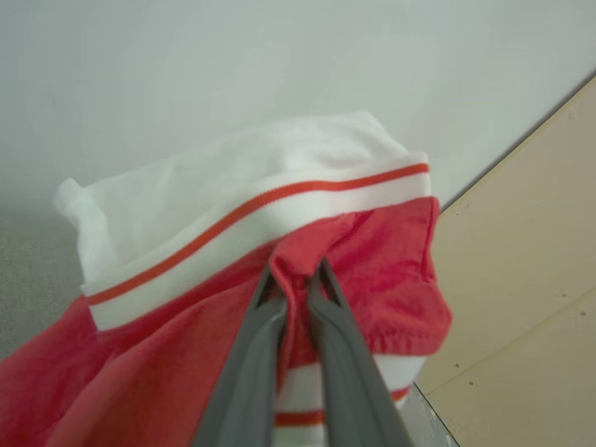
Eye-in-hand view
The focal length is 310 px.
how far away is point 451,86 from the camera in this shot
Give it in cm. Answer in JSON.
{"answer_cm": 78.8}
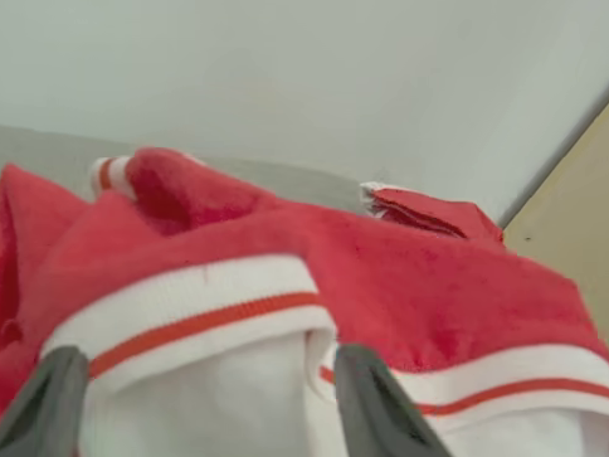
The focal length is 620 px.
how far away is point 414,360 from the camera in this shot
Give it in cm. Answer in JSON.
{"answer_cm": 15.2}
